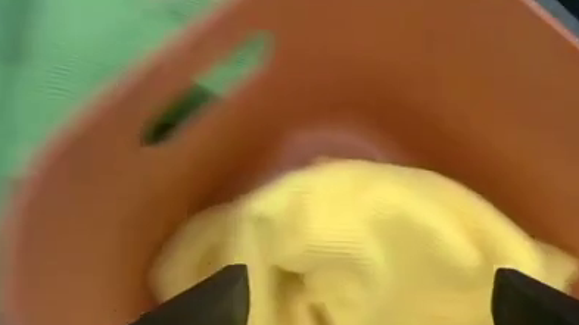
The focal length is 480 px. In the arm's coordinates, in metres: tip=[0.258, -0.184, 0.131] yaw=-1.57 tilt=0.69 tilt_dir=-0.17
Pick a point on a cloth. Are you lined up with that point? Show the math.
Cloth: pixel (373, 246)
Spot straight below the gripper: (337, 308)
Error right in the image ≈ 0.010 m
Error up in the image ≈ 0.020 m
Image right, in the arm's axes = (cos(yaw), sin(yaw)) = (cos(-1.57), sin(-1.57)) = (0.001, -1.000)
Image up, in the arm's axes = (-sin(yaw), cos(yaw)) = (1.000, 0.001)
Move = error right * image right + error up * image up = 0.010 * (0.001, -1.000) + 0.020 * (1.000, 0.001) = (0.020, -0.010) m
Target = tip + move = (0.258, -0.184) + (0.020, -0.010) = (0.278, -0.194) m
Distance to move = sqrt(0.020^2 + (-0.010)^2) = 0.022 m
Lined up (within 0.02 m)? 0.022 >= 0.02, so no
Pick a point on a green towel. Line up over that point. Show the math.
Green towel: pixel (22, 25)
Spot straight below the gripper: (337, 308)
Error right in the image ≈ -0.133 m
Error up in the image ≈ 0.117 m
Image right, in the arm's axes = (cos(yaw), sin(yaw)) = (cos(-1.57), sin(-1.57)) = (0.001, -1.000)
Image up, in the arm's axes = (-sin(yaw), cos(yaw)) = (1.000, 0.001)
Move = error right * image right + error up * image up = -0.133 * (0.001, -1.000) + 0.117 * (1.000, 0.001) = (0.117, 0.133) m
Target = tip + move = (0.258, -0.184) + (0.117, 0.133) = (0.375, -0.051) m
Distance to move = sqrt(0.117^2 + 0.133^2) = 0.177 m
Lined up before moving (within 0.02 m)? 0.177 >= 0.02, so no
